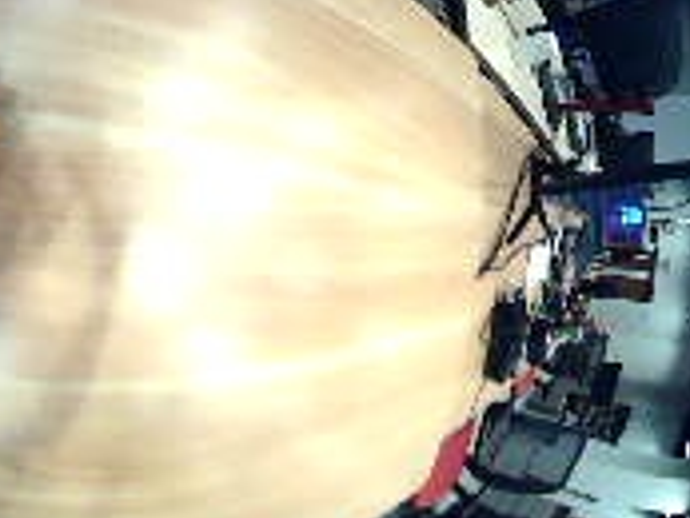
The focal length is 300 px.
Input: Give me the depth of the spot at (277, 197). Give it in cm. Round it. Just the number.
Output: 22
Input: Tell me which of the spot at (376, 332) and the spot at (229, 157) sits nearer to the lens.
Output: spot at (229, 157)
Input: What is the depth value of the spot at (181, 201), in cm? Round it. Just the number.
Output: 17
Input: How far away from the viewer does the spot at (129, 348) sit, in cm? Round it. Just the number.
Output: 16
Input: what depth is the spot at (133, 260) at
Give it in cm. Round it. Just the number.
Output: 16
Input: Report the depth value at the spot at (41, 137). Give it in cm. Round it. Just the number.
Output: 11
